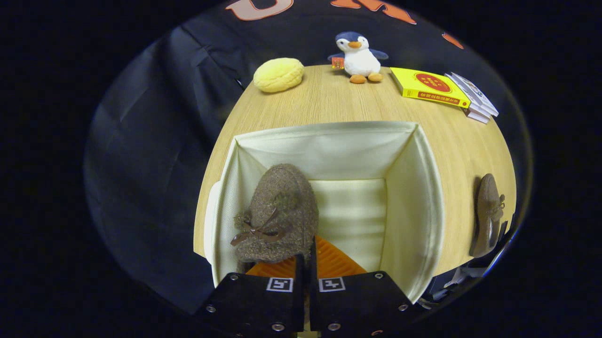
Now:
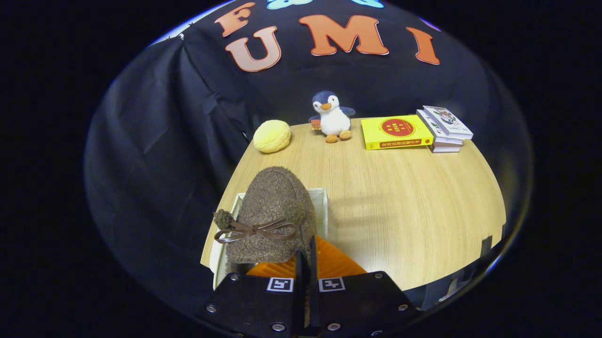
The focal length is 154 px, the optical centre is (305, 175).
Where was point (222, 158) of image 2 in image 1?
[212, 110]
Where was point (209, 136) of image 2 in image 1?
[198, 88]
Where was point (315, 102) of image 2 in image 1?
[340, 39]
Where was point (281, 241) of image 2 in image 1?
moved
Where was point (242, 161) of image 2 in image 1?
[238, 106]
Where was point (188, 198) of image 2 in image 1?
[174, 163]
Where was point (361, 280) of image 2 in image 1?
on the gripper
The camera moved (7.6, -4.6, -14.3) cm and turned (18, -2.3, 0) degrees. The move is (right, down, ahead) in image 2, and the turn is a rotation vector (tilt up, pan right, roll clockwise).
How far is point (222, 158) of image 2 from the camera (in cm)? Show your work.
Match in image 1: (212, 110)
Lens distortion: too large to triangulate
Estimated depth: about 92.6 cm
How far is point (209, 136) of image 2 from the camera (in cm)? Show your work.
Match in image 1: (198, 88)
Lens distortion: too large to triangulate
Estimated depth: about 82.3 cm
